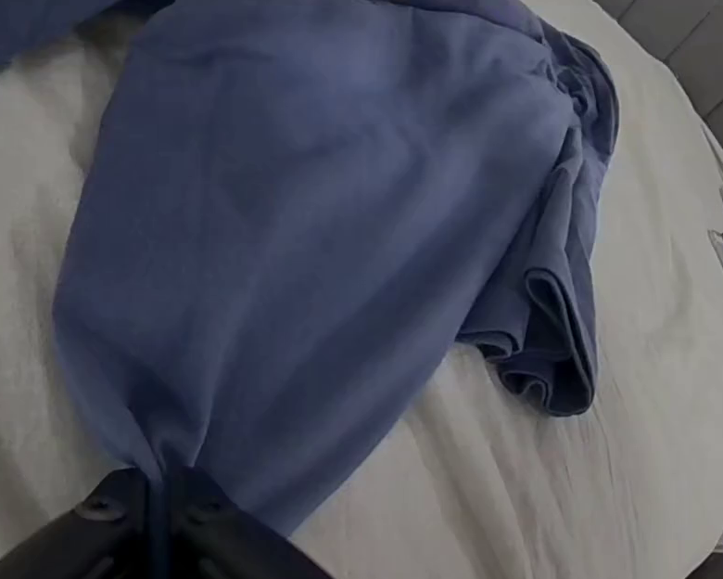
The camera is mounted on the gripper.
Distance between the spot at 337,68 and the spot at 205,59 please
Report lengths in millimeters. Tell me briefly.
Best guess: 50 millimeters.

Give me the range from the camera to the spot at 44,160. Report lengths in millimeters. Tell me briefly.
It's about 144 millimeters away.

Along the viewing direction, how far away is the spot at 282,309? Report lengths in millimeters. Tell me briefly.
It's about 155 millimeters away.

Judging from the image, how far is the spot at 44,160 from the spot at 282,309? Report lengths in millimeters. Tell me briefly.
The distance is about 91 millimeters.

